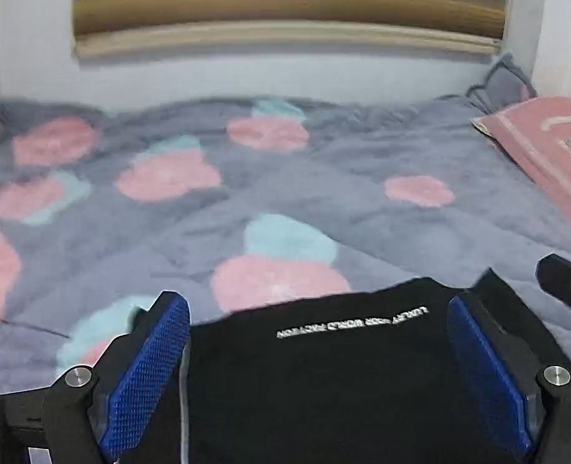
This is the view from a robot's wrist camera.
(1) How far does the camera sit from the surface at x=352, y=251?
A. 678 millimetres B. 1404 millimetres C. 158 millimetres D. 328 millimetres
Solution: A
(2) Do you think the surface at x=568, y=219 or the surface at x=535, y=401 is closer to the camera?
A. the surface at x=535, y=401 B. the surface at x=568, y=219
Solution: A
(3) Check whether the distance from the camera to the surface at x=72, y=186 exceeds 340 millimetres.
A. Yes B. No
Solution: A
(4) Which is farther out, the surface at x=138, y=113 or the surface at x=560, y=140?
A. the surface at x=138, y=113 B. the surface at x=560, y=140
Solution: A
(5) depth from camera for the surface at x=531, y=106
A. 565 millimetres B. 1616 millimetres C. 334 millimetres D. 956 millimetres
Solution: D
